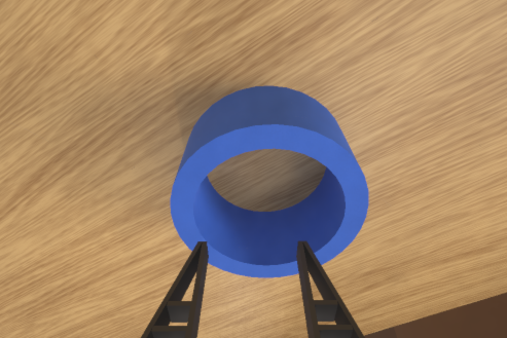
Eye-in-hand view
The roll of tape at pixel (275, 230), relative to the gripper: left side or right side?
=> right
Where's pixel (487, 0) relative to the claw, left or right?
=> right
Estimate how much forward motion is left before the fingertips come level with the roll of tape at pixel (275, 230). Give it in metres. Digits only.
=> 0.064
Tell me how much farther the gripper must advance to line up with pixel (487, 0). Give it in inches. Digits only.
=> 3.2
